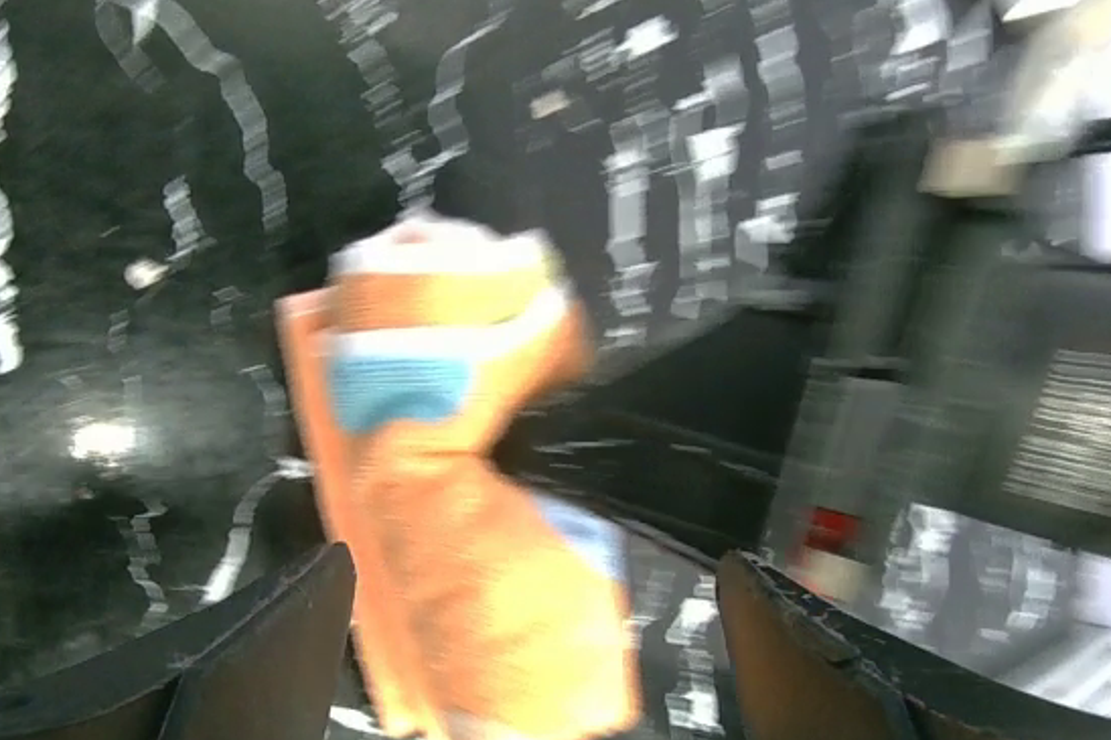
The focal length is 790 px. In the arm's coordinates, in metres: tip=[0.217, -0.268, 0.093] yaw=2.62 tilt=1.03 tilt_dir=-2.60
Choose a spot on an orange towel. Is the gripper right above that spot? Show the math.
Orange towel: at (493, 637)
Where the gripper would land: (411, 552)
Offset right in the image ≈ 0.016 m
Offset up in the image ≈ -0.021 m
Image right, in the arm's axes = (cos(yaw), sin(yaw)) = (cos(2.62), sin(2.62)) = (-0.867, 0.498)
Image up, in the arm's axes = (-sin(yaw), cos(yaw)) = (-0.498, -0.867)
Move = offset right × image right + offset up × image up = 0.016 × (-0.867, 0.498) + (-0.021) × (-0.498, -0.867) = (-0.003, 0.026) m
New position = tip + move = (0.217, -0.268) + (-0.003, 0.026) = (0.214, -0.242) m
Length of the move = √((-0.003)² + 0.026²) = 0.026 m
Lined up (within 0.02 m)? 0.026 ≥ 0.02, so no
